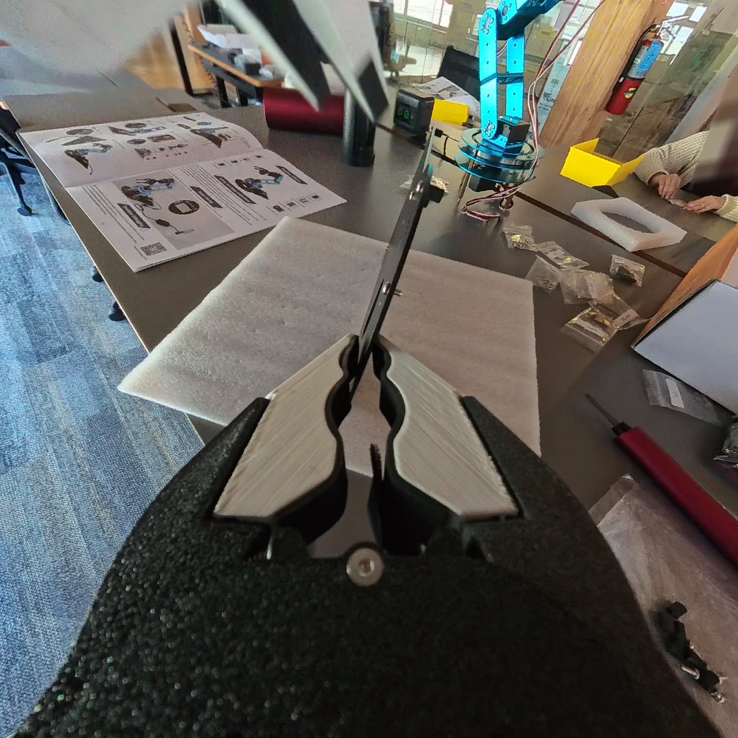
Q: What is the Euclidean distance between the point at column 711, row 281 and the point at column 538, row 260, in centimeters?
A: I'd say 15.9 cm.
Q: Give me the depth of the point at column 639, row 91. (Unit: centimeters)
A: Depth: 275.7 cm.
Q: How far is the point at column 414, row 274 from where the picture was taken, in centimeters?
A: Maybe 35.0 cm.
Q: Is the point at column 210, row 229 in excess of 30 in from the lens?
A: no
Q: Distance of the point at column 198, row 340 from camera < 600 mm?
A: yes
